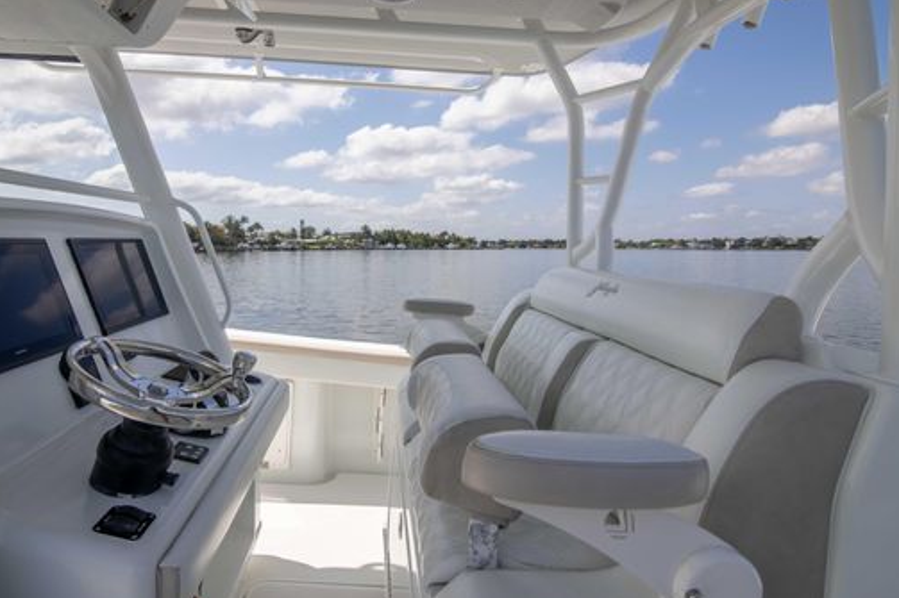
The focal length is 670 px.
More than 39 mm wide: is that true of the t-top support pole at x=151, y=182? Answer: yes
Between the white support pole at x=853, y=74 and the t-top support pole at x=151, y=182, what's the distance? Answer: It's about 166.8 cm.
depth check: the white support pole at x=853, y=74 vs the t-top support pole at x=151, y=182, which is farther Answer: The t-top support pole is more distant.
